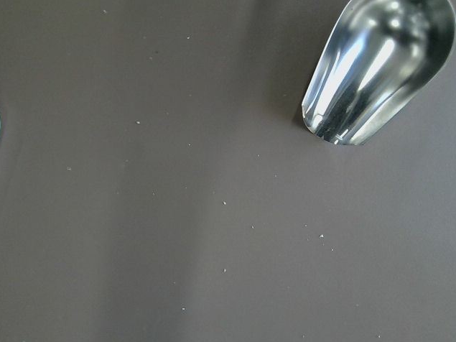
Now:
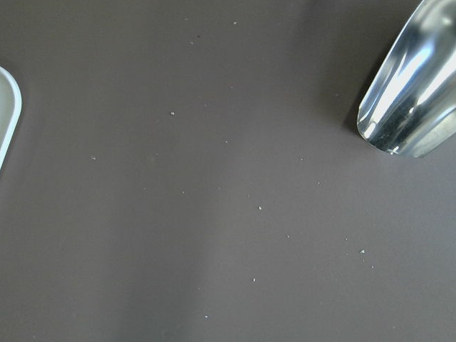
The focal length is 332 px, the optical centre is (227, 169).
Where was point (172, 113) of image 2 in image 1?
[138, 122]
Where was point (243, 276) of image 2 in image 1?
[214, 268]
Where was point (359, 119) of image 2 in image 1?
[304, 113]
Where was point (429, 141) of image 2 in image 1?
[367, 130]
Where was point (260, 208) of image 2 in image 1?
[224, 202]
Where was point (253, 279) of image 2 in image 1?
[224, 270]
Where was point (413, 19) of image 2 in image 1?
[342, 23]
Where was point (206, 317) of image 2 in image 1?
[183, 309]
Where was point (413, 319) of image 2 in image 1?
[375, 296]
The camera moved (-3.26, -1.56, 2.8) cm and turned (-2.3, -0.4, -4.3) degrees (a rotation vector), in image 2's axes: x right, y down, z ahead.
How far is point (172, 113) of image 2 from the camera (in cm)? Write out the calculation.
In image 1: (138, 122)
Lens distortion: small
Without the rotation = (138, 122) rotated by (2.3, 0.4, 4.3) degrees = (144, 102)
Shift in x = 144 - 172 = -28 px
Pixels from centre = 144 - 227 = -83 px
Depth = (focal length * move right - pixels from centre * move ahead) / shift = (332 * (-3.26) - (-83) * 2.8) / (-28) = (-1082.32 - (-232.4)) / (-28) = -849.92 / (-28) = 30.4 cm
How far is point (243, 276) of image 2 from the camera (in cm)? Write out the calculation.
In image 1: (214, 268)
Lens distortion: small
Without the rotation = (214, 268) rotated by (2.3, 0.4, 4.3) degrees = (210, 252)
Shift in x = 210 - 243 = -33 px
Pixels from centre = 210 - 227 = -17 px
Depth = (focal length * move right - pixels from centre * move ahead) / shift = (332 * (-3.26) - (-17) * 2.8) / (-33) = (-1082.32 - (-47.6)) / (-33) = -1034.72 / (-33) = 31.4 cm
